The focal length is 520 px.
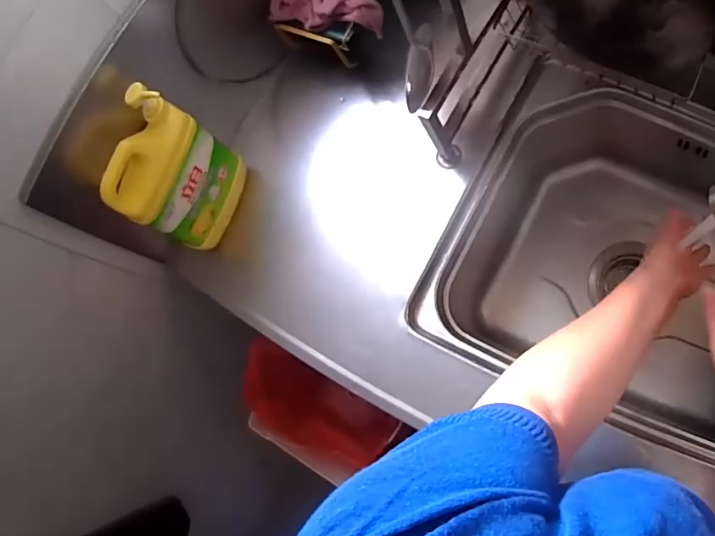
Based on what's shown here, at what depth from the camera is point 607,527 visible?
234mm

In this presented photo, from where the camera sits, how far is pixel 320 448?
90.5 cm

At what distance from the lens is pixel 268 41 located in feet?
2.297

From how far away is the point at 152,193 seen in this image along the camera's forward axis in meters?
0.592

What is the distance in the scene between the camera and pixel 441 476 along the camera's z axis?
0.254 m

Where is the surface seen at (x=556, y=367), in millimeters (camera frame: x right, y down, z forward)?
(160, 85, 402)

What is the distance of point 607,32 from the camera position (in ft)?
1.346

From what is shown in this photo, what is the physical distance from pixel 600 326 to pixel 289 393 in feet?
1.961

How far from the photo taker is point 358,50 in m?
0.723

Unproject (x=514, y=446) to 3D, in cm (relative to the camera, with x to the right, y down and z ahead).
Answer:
(8.8, 11.0, 29.3)

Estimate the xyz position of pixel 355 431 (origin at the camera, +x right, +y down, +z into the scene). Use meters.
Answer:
(-0.014, 0.271, 0.850)

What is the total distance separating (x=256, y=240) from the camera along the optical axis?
0.753 metres

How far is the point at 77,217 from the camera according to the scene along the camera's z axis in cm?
66.2
